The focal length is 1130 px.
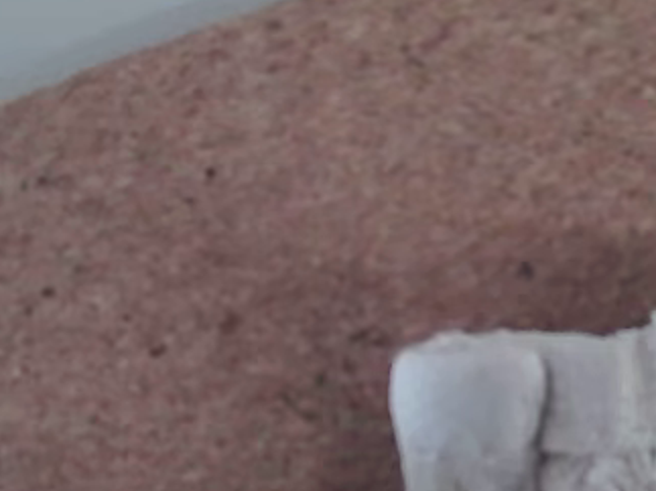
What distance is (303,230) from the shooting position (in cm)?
10.2

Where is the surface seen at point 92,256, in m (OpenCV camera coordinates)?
(-0.022, 0.001, 0.104)

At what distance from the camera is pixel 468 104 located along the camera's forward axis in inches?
4.00

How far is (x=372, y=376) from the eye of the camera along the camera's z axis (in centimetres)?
10.2

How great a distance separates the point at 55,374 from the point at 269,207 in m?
0.026

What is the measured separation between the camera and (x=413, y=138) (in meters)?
0.102

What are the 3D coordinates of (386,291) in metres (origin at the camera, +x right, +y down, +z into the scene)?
(0.005, 0.004, 0.102)

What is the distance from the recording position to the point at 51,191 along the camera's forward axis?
0.341 feet

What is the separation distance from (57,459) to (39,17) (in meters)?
0.043

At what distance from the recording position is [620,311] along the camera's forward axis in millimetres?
100

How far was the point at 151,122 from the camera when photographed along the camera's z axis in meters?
0.103

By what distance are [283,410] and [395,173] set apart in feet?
0.079

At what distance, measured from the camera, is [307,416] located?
102mm

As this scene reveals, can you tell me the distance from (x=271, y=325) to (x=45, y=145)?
2.8cm

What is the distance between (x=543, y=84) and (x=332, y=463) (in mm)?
40

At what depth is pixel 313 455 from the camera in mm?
102

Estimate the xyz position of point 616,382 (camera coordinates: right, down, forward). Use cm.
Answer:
(2.6, 1.2, 9.7)
